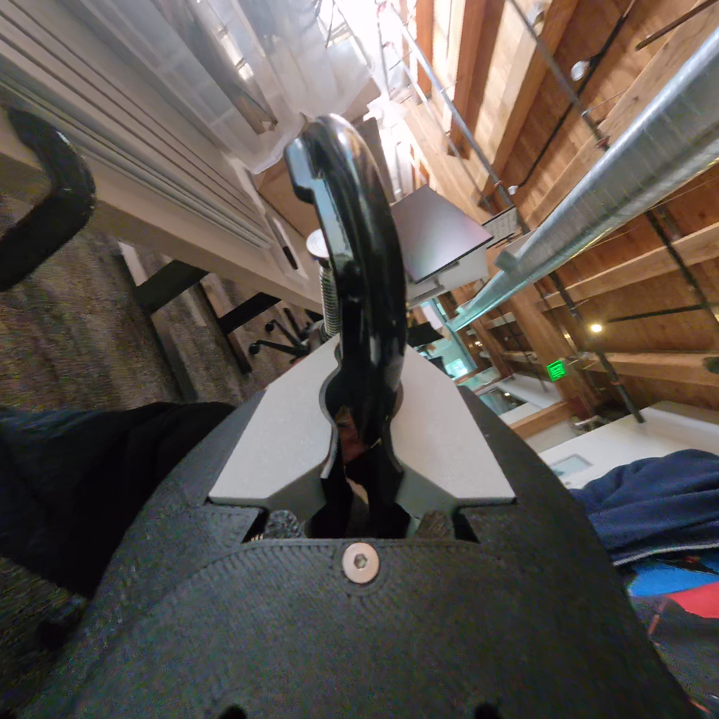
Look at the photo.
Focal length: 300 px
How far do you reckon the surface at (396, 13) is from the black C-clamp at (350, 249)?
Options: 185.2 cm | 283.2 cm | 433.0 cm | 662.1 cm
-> 662.1 cm
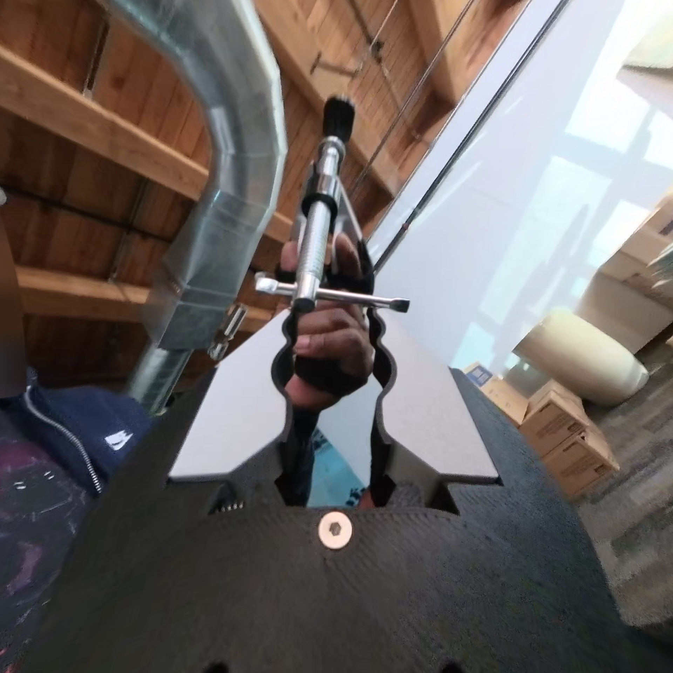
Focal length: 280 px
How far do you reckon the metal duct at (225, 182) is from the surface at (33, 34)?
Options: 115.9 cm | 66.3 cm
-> 115.9 cm
